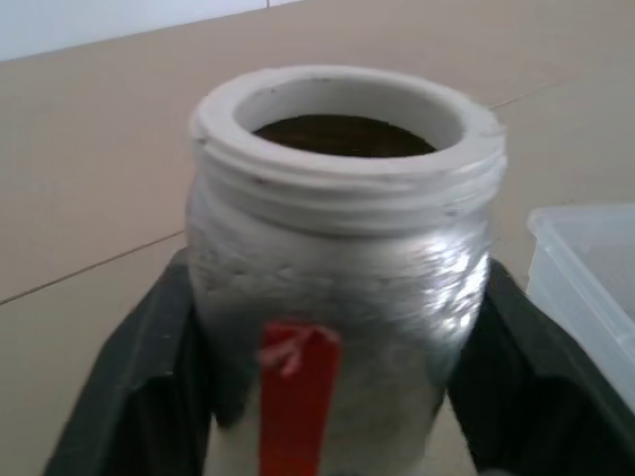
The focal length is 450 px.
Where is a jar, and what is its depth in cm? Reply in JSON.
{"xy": [362, 248], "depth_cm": 5.4}
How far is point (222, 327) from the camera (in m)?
0.064
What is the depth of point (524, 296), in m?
0.069
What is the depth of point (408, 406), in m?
0.067
